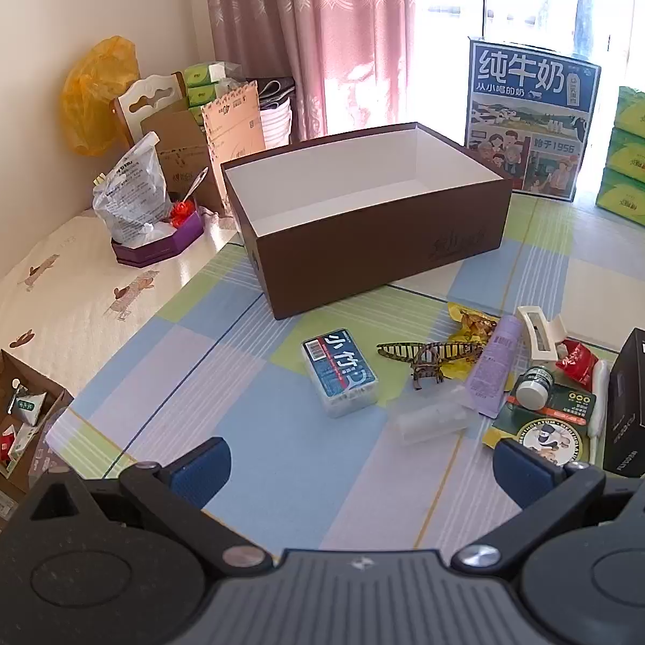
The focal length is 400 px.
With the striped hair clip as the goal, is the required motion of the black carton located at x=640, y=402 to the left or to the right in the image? Left.
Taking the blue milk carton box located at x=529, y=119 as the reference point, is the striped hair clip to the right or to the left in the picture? Left.
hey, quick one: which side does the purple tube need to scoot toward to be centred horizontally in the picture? Left.
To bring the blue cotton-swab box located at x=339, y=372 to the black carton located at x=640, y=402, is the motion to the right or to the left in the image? Right.
